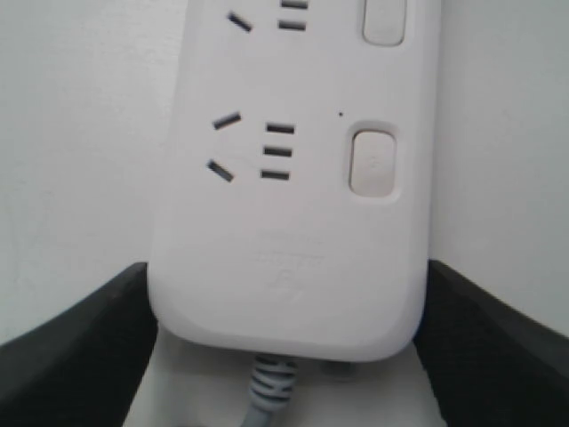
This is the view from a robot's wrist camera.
<question>What's the length of the vector from pixel x=253, y=84 to pixel x=185, y=111? [cm]</question>
<answer>1.9 centimetres</answer>
<question>Determine whether pixel x=403, y=342 is located at a distance greater than 5 centimetres from the camera.
A. No
B. Yes</question>
<answer>B</answer>
<question>Depth estimate for pixel x=405, y=88, please.
A. 5.9 centimetres
B. 22.5 centimetres
C. 11.5 centimetres
D. 3.0 centimetres</question>
<answer>C</answer>
<question>Q: distance between pixel x=277, y=148 and pixel x=405, y=88?
A. 3.7 centimetres
B. 7.1 centimetres</question>
<answer>A</answer>
<question>I want to know how far pixel x=393, y=181 is from the camera.
A. 6.0 centimetres
B. 11.1 centimetres</question>
<answer>B</answer>
<question>Quick one: depth of pixel x=277, y=148?
A. 11.1 centimetres
B. 6.3 centimetres</question>
<answer>A</answer>
<question>How far away from the viewer does pixel x=185, y=111 sit?
A. 7.5 centimetres
B. 11.2 centimetres</question>
<answer>B</answer>
